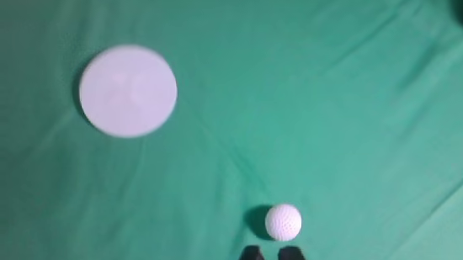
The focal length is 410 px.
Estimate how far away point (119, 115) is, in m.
0.521
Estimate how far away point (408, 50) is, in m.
0.561
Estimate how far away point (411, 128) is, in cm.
51.9
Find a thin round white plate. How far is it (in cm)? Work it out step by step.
Position in the image: (128, 90)
Endpoints: (79, 91), (177, 91)
Span in pixels = 177 - 79 = 98 px
Actual span ≈ 12.2 cm
Depth = focal length · actual span / span in pixels = 410 · 12.2 / 98 = 51.0 cm
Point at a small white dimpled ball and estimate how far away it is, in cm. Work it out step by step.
Position in the image: (283, 219)
Endpoints: (283, 204), (283, 241)
Span in pixels = 241 - 204 = 37 px
Actual span ≈ 3.8 cm
Depth = focal length · actual span / span in pixels = 410 · 3.8 / 37 = 42.1 cm
